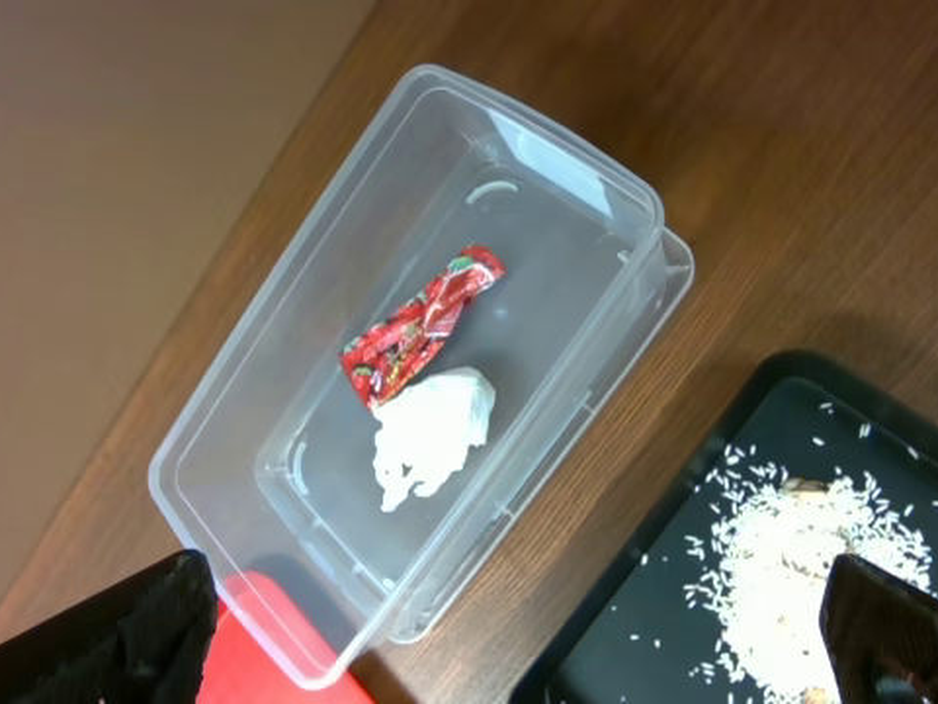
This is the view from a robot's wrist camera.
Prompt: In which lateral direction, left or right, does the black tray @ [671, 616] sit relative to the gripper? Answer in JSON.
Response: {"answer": "right"}

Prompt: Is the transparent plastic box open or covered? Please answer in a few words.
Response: Open, with no lid on.

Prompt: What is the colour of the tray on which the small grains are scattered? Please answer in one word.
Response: Black

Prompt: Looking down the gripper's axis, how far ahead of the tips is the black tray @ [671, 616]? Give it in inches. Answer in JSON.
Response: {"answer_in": 7.7}

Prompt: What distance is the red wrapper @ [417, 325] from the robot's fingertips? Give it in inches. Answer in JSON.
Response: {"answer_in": 13.8}

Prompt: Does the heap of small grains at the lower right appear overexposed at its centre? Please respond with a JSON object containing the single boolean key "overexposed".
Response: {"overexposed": true}

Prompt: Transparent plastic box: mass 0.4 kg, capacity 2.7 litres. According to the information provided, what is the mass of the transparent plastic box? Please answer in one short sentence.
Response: The mass of the transparent plastic box is 0.4 kg.

